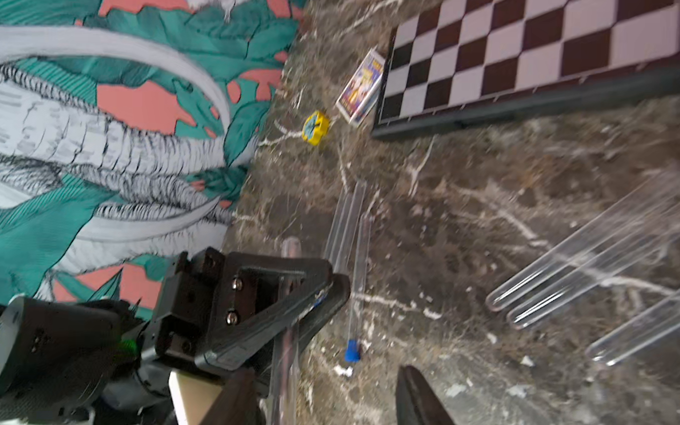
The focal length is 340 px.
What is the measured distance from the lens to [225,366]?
7.65 inches

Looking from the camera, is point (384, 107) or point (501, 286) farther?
point (384, 107)

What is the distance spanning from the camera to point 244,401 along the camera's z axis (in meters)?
0.08

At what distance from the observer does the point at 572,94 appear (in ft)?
0.86

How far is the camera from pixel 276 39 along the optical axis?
2.538ft

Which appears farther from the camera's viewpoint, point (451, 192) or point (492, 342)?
point (451, 192)

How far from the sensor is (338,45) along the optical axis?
1.931ft

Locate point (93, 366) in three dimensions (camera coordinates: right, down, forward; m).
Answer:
(-0.159, 0.092, 0.212)

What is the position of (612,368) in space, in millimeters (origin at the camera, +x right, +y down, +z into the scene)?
(176, 93, 235)

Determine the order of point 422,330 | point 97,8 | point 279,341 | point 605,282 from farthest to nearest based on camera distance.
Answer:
1. point 97,8
2. point 422,330
3. point 605,282
4. point 279,341

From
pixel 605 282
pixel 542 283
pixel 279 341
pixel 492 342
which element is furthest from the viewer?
pixel 492 342

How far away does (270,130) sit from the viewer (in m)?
0.72

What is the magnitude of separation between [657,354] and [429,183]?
8.32 inches

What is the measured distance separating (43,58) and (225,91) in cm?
32.2

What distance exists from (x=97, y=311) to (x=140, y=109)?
1.798ft

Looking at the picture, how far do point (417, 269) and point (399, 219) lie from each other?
0.06 meters

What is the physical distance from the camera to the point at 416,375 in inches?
3.42

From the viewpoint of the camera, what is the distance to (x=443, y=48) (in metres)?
0.37

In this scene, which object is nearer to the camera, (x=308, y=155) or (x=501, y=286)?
(x=501, y=286)

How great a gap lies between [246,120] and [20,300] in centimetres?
63.5

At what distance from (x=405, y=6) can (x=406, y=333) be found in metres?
0.41

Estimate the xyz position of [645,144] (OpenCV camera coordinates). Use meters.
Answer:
(0.213, -0.045, 0.246)

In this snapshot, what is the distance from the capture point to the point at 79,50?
1.849 feet
